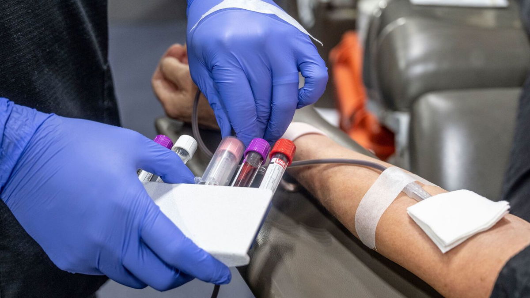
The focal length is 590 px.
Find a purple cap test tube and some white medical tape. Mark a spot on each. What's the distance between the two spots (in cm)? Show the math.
Purple cap test tube: at (251, 162), depth ≈ 54.1 cm
White medical tape: at (379, 202), depth ≈ 54.1 cm
Gap across the image ≈ 12.2 cm
Depth gap = 54.1 - 54.1 = 0.0 cm
Distance = √(gap across the image² + depth gap²) = √(12.2² + 0.0²) = 12.2 cm
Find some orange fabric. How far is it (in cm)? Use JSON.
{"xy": [357, 99], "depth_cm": 120.1}
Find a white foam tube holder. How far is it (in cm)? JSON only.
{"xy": [214, 216], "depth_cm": 47.8}
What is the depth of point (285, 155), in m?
0.54
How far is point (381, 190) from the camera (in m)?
0.55
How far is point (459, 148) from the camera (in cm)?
72.5
